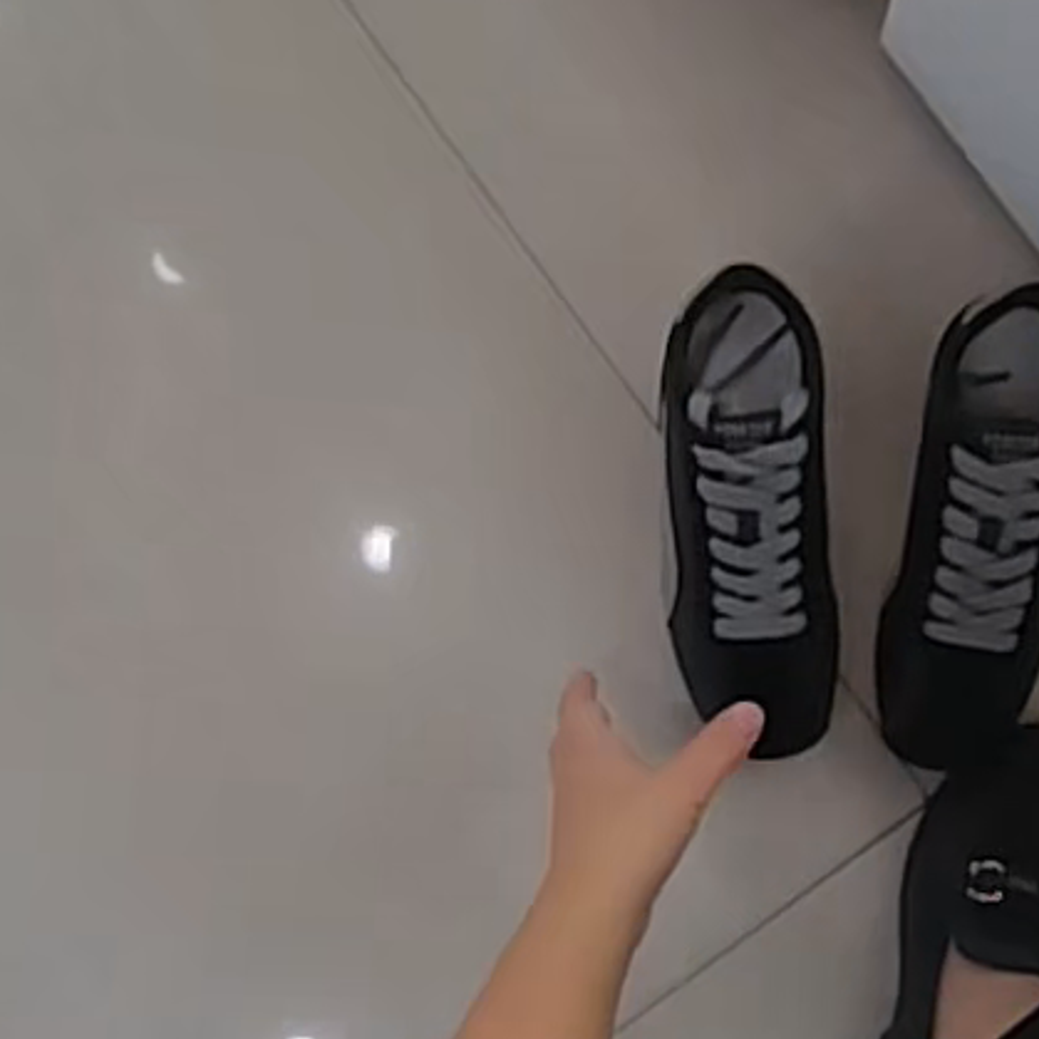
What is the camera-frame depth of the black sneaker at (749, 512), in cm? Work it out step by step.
Edges: (737, 263), (759, 760)
Actual size parallel to the image plane ≈ 24.5 cm
Apparent size = √((759 - 737)² + (760 - 263)²) = 497 px
Focal length ≈ 1430 px
Depth = focal length · actual size / apparent size = 1430 · 24.5 / 497 = 70.5 cm
